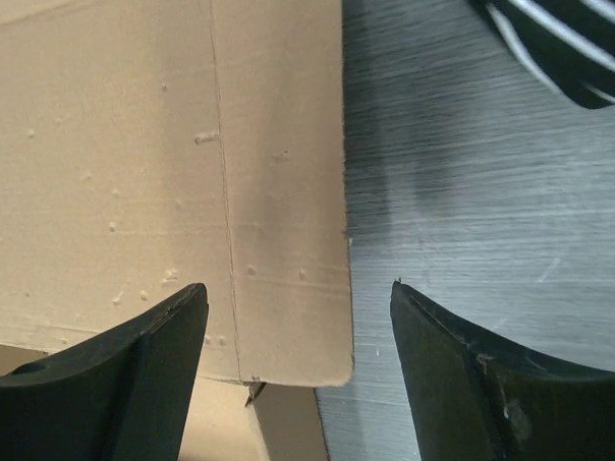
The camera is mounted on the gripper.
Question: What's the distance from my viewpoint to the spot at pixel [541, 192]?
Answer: 0.160 m

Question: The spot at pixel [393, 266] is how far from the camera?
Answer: 0.197 m

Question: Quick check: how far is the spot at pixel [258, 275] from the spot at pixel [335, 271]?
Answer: 0.033 m

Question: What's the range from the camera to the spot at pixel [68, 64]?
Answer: 0.190 m

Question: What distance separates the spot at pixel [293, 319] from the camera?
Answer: 0.157 m

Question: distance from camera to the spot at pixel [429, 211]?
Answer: 0.179 m

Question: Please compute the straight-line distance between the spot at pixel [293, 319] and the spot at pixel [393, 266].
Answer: 0.065 m

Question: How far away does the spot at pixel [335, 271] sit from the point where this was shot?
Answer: 0.147 m

